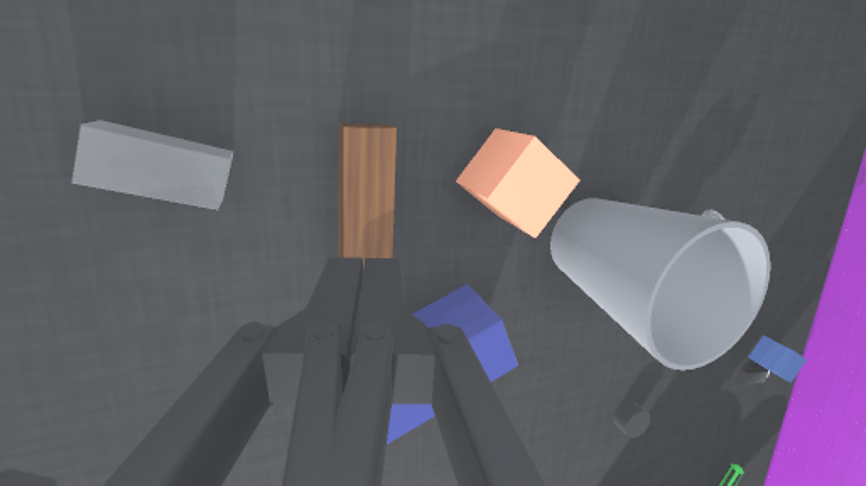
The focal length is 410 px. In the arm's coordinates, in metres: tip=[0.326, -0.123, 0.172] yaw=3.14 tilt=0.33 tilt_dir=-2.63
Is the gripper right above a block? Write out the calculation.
Block: at (367, 189)
Going straight down, the gripper lands at: (319, 180)
Offset right in the picture ≈ 0.024 m
Offset up in the picture ≈ -0.003 m
Picture right, in the arm's axes = (cos(yaw), sin(yaw)) = (cos(3.14), sin(3.14)) = (-1.000, 0.002)
Picture up, in the arm's axes = (-sin(yaw), cos(yaw)) = (-0.002, -1.000)
Move = offset right * picture right + offset up * picture up = 0.024 * (-1.000, 0.002) + (-0.003) * (-0.002, -1.000) = (-0.024, 0.003) m
New position = tip + move = (0.326, -0.123) + (-0.024, 0.003) = (0.302, -0.120) m
Length of the move = sqrt((-0.024)^2 + 0.003^2) = 0.024 m
Lined up (within 0.02 m)? 0.024 >= 0.02, so no
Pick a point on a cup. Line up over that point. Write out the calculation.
Cup: at (691, 292)
Going straight down, the gripper lands at: (319, 180)
Offset right in the picture ≈ 0.230 m
Offset up in the picture ≈ -0.074 m
Picture right, in the arm's axes = (cos(yaw), sin(yaw)) = (cos(3.14), sin(3.14)) = (-1.000, 0.002)
Picture up, in the arm's axes = (-sin(yaw), cos(yaw)) = (-0.002, -1.000)
Move = offset right * picture right + offset up * picture up = 0.230 * (-1.000, 0.002) + (-0.074) * (-0.002, -1.000) = (-0.230, 0.074) m
New position = tip + move = (0.326, -0.123) + (-0.230, 0.074) = (0.096, -0.049) m
Length of the move = sqrt((-0.230)^2 + 0.074^2) = 0.242 m
Lined up before moving (within 0.02 m)? 0.242 >= 0.02, so no
